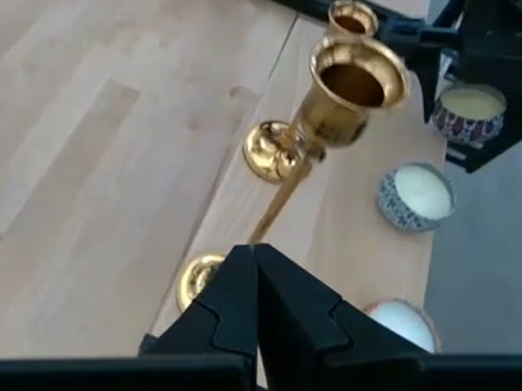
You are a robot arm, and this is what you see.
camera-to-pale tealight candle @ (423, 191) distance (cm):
39.3
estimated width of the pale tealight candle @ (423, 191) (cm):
5.9
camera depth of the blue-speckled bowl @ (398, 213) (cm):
37.6
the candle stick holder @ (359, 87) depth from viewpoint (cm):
14.2
